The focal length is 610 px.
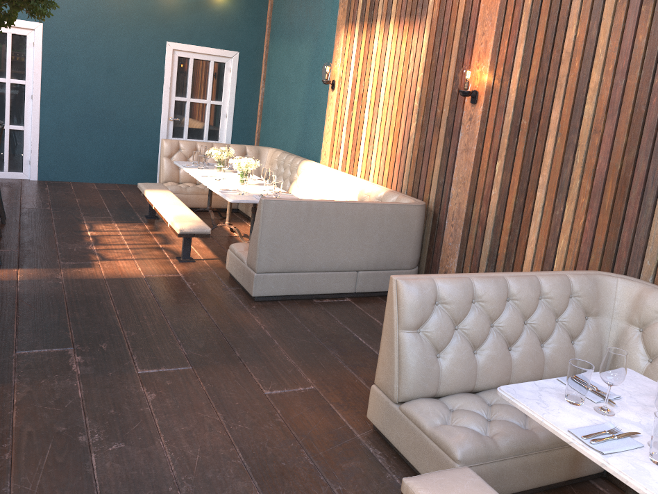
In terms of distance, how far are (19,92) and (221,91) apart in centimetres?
292

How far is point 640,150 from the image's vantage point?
3.79 meters

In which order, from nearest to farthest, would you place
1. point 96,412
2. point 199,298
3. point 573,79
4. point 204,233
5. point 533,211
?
point 96,412 → point 573,79 → point 533,211 → point 199,298 → point 204,233

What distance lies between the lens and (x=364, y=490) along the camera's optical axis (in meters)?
2.84

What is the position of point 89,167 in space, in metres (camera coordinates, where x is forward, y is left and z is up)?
(9.13, 3.58, 1.18)

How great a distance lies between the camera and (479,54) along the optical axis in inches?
202

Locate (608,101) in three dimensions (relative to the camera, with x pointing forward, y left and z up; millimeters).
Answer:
(4001, -1843, 957)

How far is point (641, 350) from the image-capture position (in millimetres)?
3510

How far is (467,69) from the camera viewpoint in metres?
5.03

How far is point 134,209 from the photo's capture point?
7790mm

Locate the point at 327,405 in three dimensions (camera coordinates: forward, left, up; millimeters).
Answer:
(3543, 6, -894)

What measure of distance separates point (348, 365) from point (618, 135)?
230cm

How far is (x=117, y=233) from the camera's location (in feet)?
21.6

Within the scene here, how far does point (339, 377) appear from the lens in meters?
3.90

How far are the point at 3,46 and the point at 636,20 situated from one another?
792cm

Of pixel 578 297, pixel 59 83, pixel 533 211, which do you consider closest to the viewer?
pixel 578 297

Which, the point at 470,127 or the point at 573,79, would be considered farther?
the point at 470,127

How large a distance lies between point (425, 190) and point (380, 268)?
925mm

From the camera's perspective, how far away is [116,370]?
11.9 feet

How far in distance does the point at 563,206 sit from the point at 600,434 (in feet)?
8.09

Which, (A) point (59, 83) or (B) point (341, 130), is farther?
(A) point (59, 83)

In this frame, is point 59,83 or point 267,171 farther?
point 59,83

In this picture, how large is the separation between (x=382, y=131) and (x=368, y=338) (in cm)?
272
